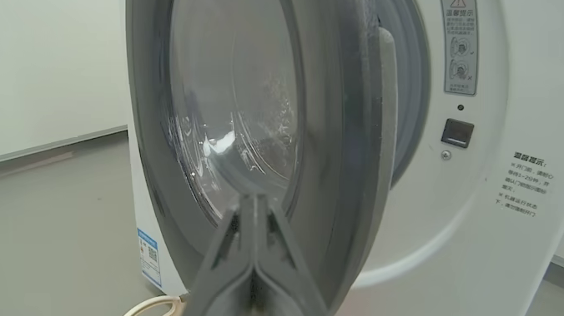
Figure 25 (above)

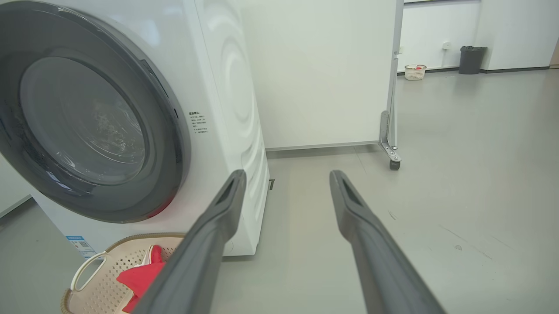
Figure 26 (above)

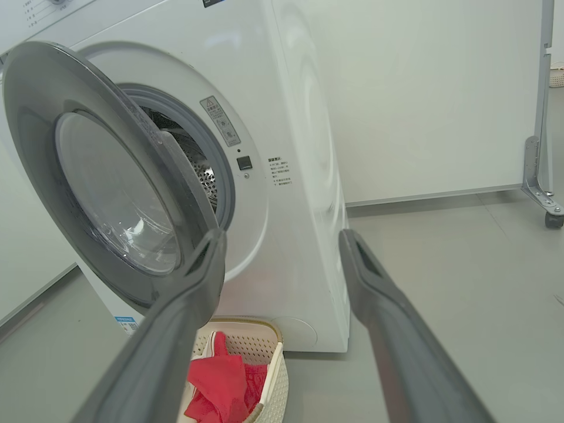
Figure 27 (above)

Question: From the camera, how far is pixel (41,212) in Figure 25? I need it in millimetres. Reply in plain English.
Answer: 1103 mm, roughly.

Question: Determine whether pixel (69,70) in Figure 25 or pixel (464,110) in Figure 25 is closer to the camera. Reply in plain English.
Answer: Pixel (464,110) in Figure 25 is closest.

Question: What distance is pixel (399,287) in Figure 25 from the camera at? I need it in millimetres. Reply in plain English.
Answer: Roughly 412 mm from the viewpoint.

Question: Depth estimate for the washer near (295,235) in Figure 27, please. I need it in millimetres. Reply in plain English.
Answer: Depth: 498 mm.

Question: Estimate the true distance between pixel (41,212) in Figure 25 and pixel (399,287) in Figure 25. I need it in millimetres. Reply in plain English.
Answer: Around 1065 mm.

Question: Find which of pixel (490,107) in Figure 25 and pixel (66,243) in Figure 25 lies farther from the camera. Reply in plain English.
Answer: I'd go with pixel (66,243) in Figure 25.

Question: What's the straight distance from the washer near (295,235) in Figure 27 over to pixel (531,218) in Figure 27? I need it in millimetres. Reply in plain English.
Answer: Somewhere around 840 mm.

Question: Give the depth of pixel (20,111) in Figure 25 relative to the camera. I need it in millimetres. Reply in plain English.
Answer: Looks like 1205 mm.

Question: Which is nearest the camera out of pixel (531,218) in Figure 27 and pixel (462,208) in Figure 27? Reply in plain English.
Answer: Pixel (531,218) in Figure 27 is closer to the camera.

